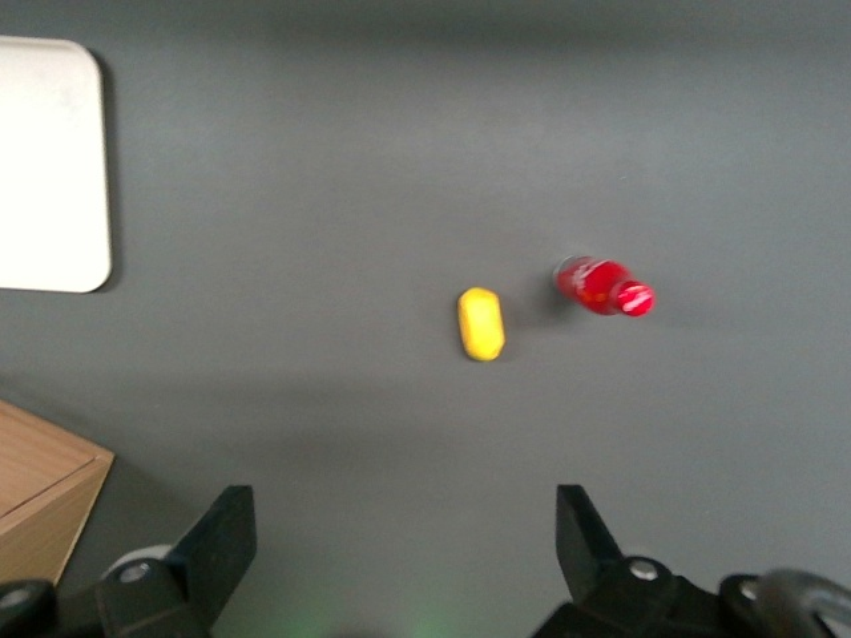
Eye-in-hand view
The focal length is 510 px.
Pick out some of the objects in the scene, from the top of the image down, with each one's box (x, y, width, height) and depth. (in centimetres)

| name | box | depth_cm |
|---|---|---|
| white tray | [0, 36, 112, 256] | 57.4 |
| red bottle | [554, 257, 100, 59] | 44.4 |
| yellow object | [457, 287, 48, 75] | 54.8 |
| wooden box | [0, 401, 113, 181] | 54.2 |

